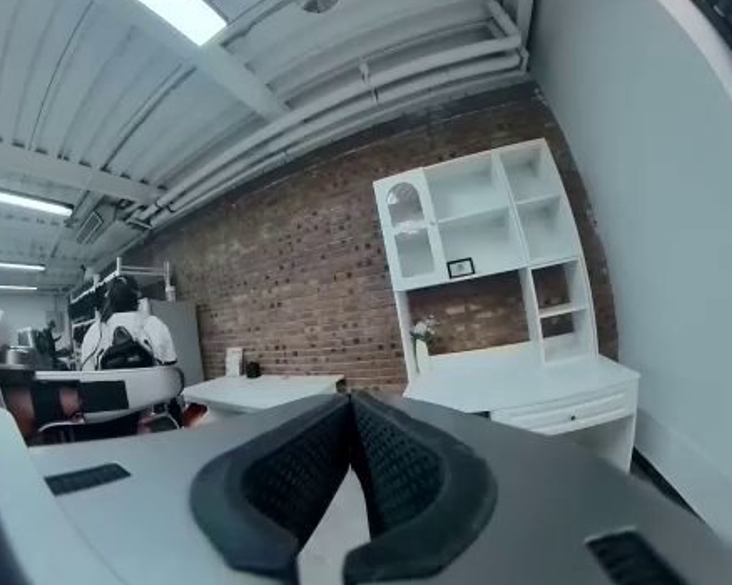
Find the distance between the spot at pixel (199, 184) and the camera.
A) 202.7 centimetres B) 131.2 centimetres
A
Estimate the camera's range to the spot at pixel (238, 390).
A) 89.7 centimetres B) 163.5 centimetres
B
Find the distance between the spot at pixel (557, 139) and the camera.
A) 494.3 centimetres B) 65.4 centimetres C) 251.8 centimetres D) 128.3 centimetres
D
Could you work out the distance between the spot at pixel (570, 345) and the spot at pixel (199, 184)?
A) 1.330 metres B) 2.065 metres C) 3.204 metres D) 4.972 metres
C
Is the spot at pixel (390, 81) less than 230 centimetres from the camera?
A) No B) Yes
B
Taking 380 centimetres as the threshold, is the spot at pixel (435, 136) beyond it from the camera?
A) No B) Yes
A
